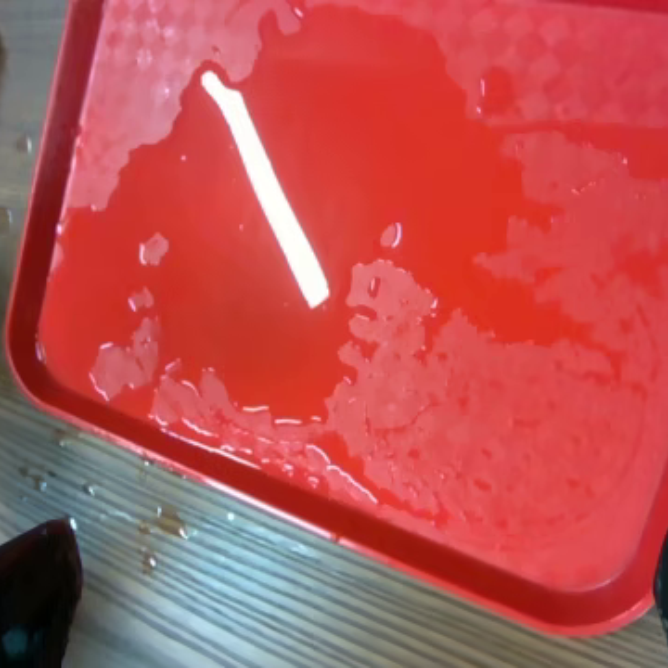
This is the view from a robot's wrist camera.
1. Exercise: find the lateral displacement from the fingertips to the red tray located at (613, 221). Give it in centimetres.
11.2 cm right
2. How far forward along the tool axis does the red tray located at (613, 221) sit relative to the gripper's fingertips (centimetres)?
20.3 cm
